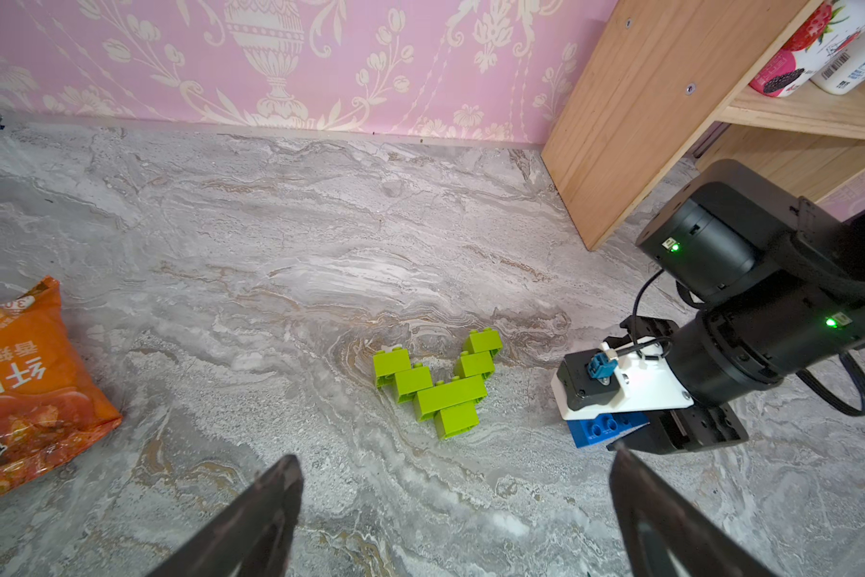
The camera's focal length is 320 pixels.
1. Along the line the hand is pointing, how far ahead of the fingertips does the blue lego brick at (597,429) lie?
13 cm
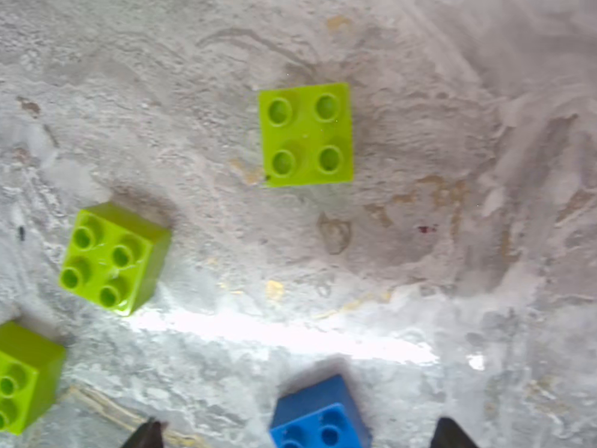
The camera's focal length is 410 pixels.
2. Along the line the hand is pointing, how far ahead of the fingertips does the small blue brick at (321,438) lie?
4 cm
